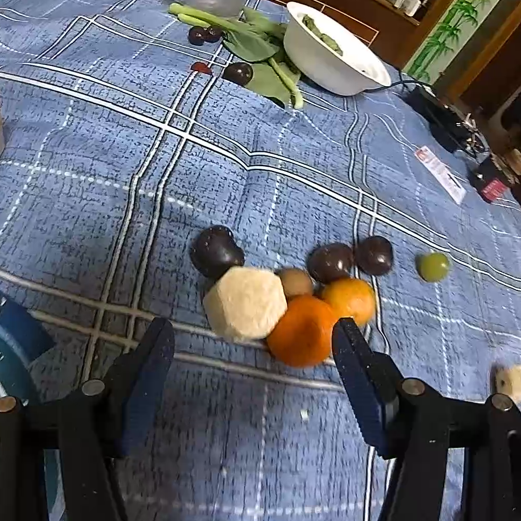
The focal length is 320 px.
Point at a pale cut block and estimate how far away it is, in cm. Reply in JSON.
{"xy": [244, 306], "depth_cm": 13.3}
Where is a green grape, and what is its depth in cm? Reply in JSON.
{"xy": [432, 266], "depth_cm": 22.3}
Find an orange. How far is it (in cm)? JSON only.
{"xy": [299, 341], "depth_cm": 13.9}
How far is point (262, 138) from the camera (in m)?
0.238
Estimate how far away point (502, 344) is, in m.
0.233
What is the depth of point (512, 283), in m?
0.297
